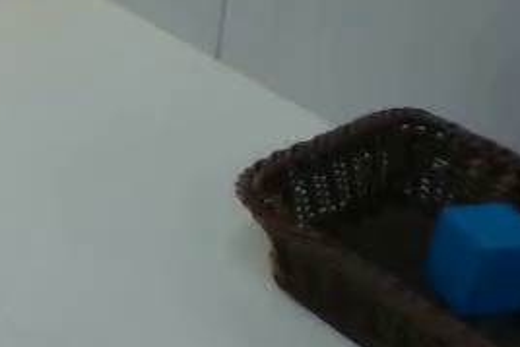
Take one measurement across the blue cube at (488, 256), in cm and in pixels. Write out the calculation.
Real size ≈ 6.9 cm
Edge pixels: (488, 204), (488, 315)
Apparent size = 315 − 204 = 111 px
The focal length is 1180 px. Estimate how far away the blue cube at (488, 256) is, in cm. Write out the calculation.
Depth = focal length × real size ÷ apparent size = 1180 × 6.9 ÷ 111 = 73.4 cm
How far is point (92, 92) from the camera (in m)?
0.976
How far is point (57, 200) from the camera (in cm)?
84.4
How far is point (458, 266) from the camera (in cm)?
72.4
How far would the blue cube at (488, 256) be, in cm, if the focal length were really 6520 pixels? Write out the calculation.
Depth = focal length × real size ÷ apparent size = 6520 × 6.9 ÷ 111 = 405.3 cm
